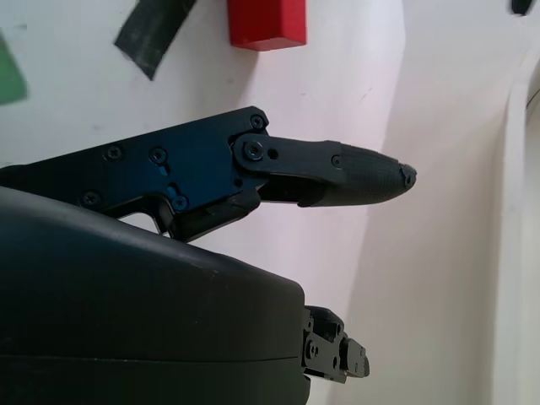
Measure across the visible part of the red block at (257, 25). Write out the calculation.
True span ≈ 5.8 cm
Endpoints: (229, 25), (306, 25)
Apparent span = 306 - 229 = 77 px
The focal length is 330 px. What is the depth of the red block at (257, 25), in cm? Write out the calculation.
Depth = focal length · true span / apparent span = 330 · 5.8 / 77 = 24.9 cm
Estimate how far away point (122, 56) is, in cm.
17.7
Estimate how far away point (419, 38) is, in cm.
104.9
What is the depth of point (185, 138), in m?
0.086
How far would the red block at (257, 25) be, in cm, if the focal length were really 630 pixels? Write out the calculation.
Depth = focal length · true span / apparent span = 630 · 5.8 / 77 = 47.5 cm
